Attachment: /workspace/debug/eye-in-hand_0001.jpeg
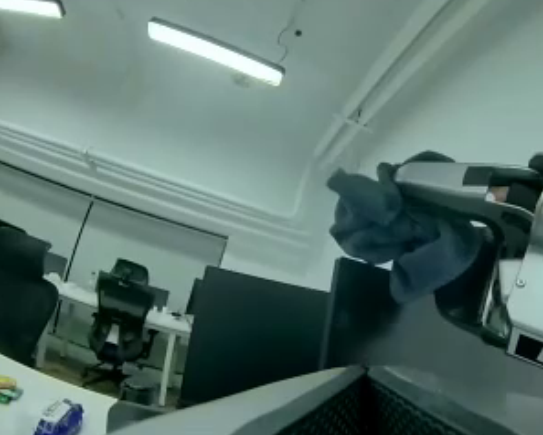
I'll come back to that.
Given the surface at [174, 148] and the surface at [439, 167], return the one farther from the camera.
the surface at [174, 148]
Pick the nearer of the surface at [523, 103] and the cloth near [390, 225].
the cloth near [390, 225]
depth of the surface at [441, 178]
roughly 16.4 cm
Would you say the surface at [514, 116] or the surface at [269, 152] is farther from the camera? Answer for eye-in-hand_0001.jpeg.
the surface at [269, 152]
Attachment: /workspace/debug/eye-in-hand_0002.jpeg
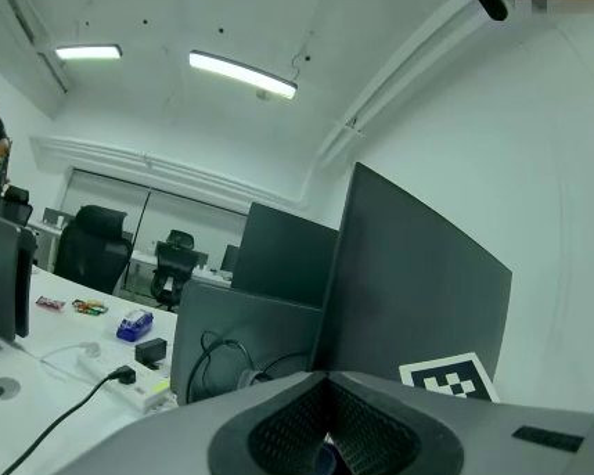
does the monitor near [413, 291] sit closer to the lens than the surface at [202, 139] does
yes
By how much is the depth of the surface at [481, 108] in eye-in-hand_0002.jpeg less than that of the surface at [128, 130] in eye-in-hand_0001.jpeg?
228.4 cm
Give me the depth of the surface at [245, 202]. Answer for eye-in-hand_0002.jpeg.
roughly 328.5 cm
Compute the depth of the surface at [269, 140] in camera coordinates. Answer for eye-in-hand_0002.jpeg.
roughly 329.3 cm
